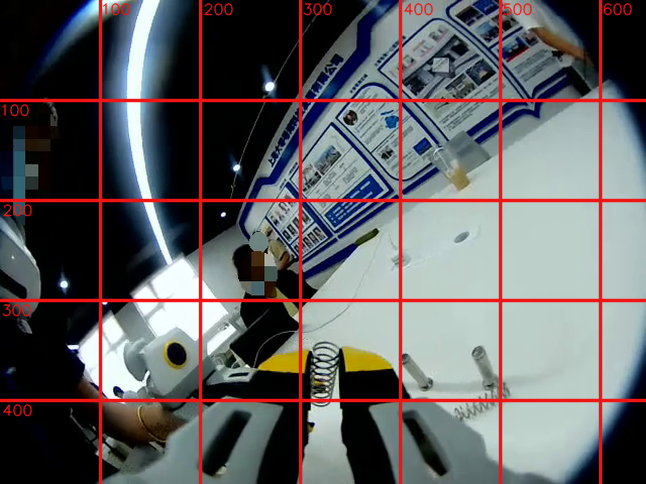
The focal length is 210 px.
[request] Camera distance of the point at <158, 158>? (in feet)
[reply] It's roughly 6.4 ft from the lens.
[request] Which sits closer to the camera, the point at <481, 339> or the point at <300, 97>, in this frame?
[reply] Should be the point at <481, 339>.
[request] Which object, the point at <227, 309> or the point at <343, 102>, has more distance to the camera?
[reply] My answer is the point at <227, 309>.
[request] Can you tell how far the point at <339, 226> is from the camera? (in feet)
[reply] Looks like 10.1 ft.
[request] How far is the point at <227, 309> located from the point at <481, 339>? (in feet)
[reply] 16.0 ft or so.
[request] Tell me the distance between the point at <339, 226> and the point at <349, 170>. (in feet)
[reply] ~2.9 ft
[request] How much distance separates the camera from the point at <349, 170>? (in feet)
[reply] 8.0 ft, roughly.
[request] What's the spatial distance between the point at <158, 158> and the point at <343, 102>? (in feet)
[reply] Around 8.0 ft, point to point.
